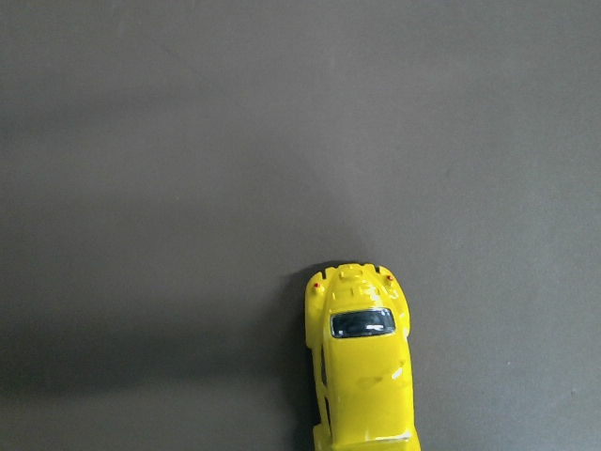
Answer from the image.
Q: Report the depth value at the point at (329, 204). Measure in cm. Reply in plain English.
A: Close to 20.9 cm.
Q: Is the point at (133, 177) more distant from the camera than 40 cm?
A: No
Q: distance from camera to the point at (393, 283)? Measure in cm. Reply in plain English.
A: Maybe 19.8 cm.
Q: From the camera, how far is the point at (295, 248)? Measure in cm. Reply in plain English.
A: 20.9 cm, roughly.
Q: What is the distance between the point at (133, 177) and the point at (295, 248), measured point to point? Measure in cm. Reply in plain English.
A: Estimated: 8.3 cm.
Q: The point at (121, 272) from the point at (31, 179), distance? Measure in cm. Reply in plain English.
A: My estimate is 6.0 cm.
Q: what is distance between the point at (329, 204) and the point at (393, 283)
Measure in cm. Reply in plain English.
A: About 4.8 cm, straight-line.
